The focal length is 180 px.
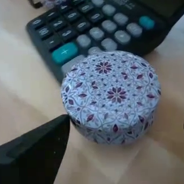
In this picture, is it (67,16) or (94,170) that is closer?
(94,170)

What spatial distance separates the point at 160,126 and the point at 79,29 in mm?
108

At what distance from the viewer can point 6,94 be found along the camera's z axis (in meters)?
0.165

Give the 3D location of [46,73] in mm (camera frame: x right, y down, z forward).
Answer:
(-42, -18, 175)

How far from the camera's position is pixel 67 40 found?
15.6 centimetres

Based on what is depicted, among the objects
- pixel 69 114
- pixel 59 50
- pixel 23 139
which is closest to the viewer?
pixel 23 139

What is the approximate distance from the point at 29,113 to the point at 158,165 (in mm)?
105

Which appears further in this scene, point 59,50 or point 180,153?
point 59,50

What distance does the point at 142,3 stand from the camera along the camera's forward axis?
0.154 meters

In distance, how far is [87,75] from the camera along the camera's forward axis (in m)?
0.107

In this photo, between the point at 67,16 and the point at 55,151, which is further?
the point at 67,16

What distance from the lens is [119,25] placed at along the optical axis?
0.149 metres

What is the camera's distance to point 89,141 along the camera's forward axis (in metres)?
0.127

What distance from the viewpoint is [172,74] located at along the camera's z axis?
0.506 ft

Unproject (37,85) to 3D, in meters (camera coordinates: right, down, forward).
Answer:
(-0.048, -0.006, 0.167)

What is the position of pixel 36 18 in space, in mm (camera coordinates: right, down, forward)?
(-57, -76, 189)

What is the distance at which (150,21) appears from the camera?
13.9cm

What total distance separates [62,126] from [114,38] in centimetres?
8.6

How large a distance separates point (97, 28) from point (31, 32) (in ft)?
0.227

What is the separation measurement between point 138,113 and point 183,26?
0.528ft

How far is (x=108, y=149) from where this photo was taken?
0.122 metres

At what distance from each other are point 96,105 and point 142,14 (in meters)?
0.099

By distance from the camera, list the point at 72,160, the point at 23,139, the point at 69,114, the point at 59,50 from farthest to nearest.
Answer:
the point at 59,50, the point at 72,160, the point at 69,114, the point at 23,139
